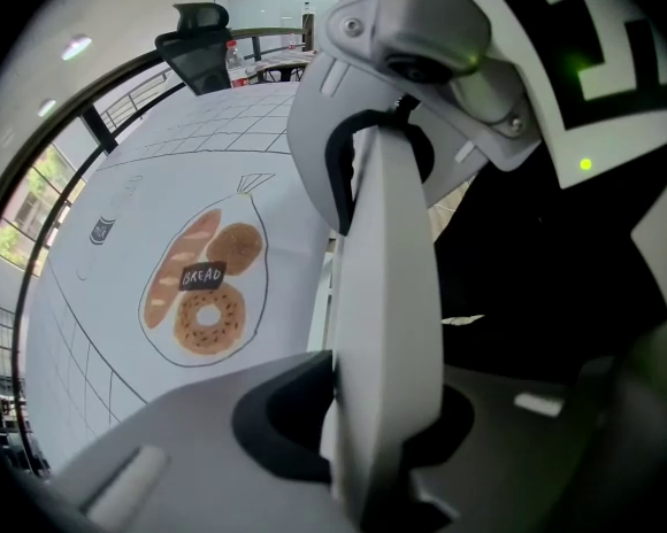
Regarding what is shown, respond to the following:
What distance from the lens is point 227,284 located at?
0.130 m

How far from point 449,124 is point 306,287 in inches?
5.20

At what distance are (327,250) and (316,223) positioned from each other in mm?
30

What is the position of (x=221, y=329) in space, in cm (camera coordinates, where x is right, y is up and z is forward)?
(-8.5, -4.7, 11.6)

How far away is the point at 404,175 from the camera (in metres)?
0.076

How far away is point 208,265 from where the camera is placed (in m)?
0.135

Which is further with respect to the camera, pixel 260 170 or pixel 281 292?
pixel 260 170

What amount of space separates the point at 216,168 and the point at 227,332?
20.2 centimetres

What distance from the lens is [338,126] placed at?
0.212 feet

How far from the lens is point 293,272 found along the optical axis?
5.38 inches

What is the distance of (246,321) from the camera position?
0.120 metres

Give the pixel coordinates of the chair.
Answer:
[197, 59]

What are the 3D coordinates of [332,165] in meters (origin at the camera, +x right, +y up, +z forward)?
(-0.001, 0.052, 0.083)

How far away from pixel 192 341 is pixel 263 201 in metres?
0.140

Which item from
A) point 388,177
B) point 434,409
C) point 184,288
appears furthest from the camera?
point 184,288

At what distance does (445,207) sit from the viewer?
47.38 inches

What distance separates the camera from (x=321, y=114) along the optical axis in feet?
0.199

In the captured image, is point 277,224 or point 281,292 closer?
point 281,292
